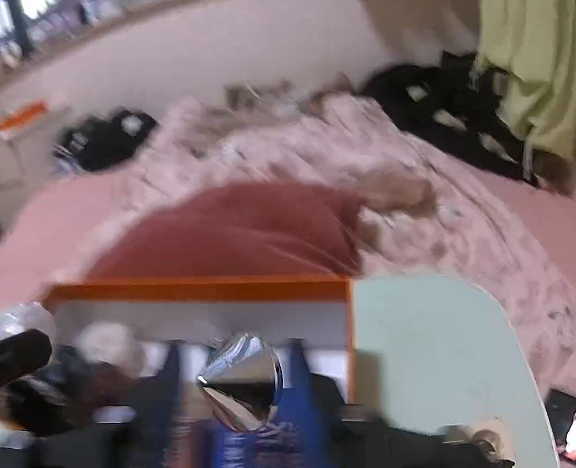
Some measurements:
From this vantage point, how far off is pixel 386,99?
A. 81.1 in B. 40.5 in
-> B. 40.5 in
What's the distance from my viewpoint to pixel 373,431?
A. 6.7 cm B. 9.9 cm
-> A. 6.7 cm
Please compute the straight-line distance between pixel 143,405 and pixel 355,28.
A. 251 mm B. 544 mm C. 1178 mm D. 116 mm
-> C. 1178 mm
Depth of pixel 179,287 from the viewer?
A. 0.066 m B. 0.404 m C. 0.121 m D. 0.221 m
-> D. 0.221 m
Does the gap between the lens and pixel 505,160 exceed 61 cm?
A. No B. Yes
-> B. Yes
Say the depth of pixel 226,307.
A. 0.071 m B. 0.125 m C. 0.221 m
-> C. 0.221 m
